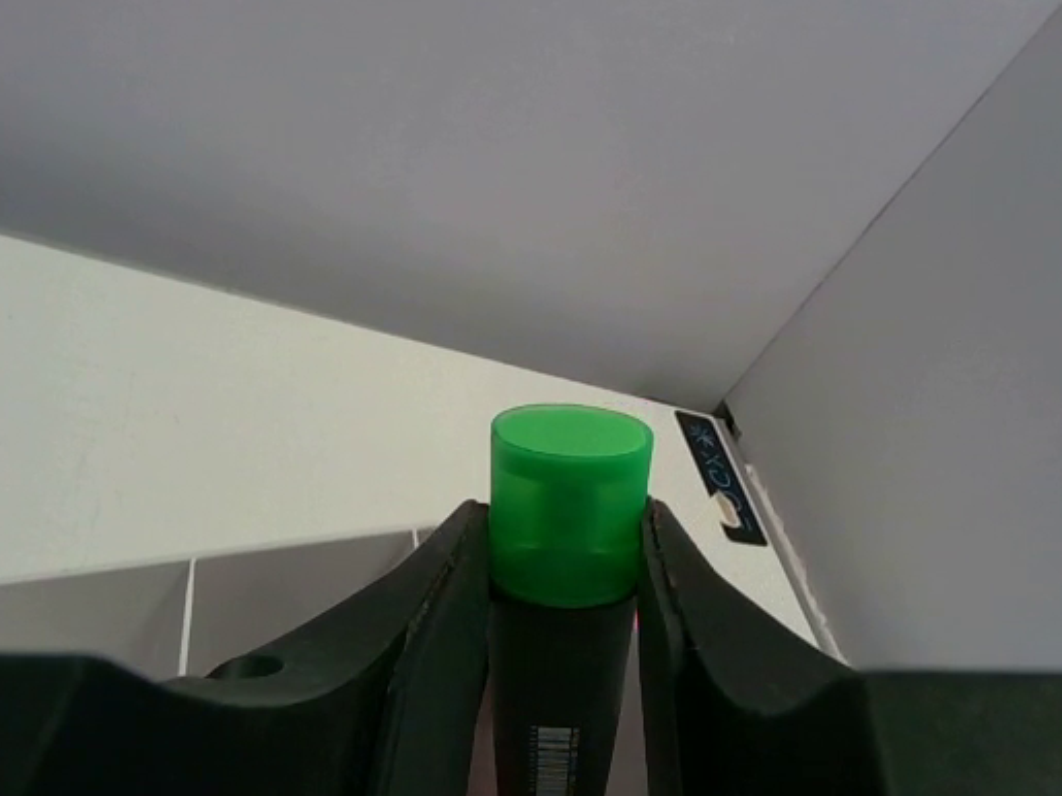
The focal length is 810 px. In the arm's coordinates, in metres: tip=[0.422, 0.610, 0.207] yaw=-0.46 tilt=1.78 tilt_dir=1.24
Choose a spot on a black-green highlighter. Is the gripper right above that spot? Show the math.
Black-green highlighter: at (572, 465)
Going straight down, the gripper lands at: (564, 520)
Error right in the picture ≈ -0.010 m
Error up in the picture ≈ -0.014 m, after correcting for the viewing angle (in raw pixels, the point is above the landing spot)
Picture right, in the arm's axes = (cos(yaw), sin(yaw)) = (cos(-0.46), sin(-0.46)) = (0.896, -0.444)
Picture up, in the arm's axes = (-sin(yaw), cos(yaw)) = (0.444, 0.896)
Move = error right × picture right + error up × picture up = -0.010 × (0.896, -0.444) + (-0.014) × (0.444, 0.896) = (-0.015, -0.008) m
Goal = tip + move = (0.422, 0.610) + (-0.015, -0.008) = (0.407, 0.602) m
Distance to move = √((-0.015)² + (-0.008)²) = 0.017 m
Lined up (within 0.02 m)? 0.017 < 0.02, so yes
